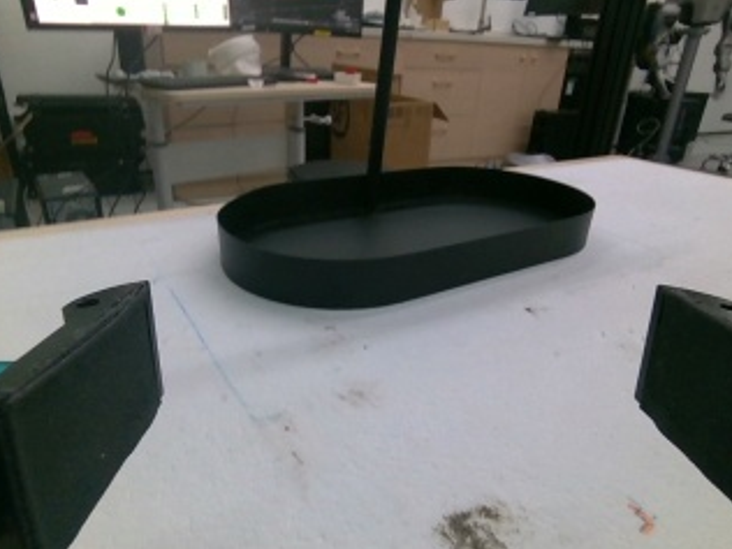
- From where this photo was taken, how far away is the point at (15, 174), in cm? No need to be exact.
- around 234cm
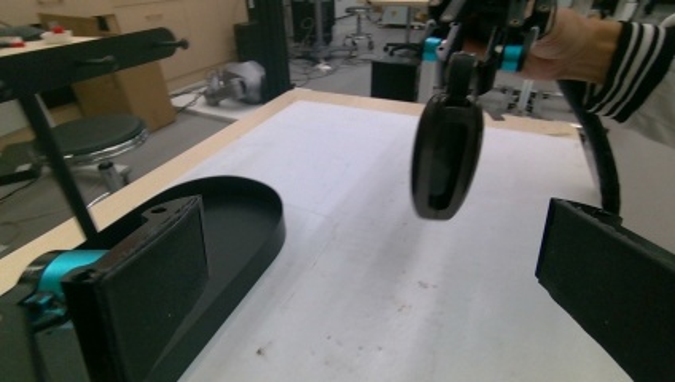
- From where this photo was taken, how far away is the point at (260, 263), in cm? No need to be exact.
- around 31cm
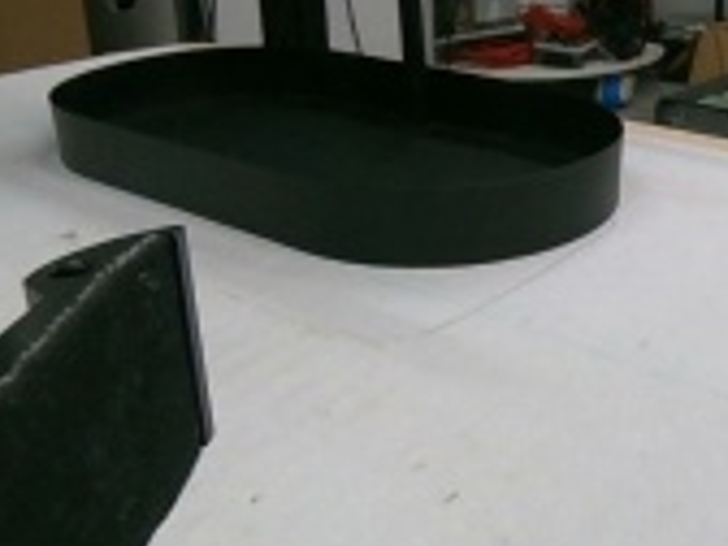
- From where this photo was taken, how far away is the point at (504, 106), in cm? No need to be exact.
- around 45cm
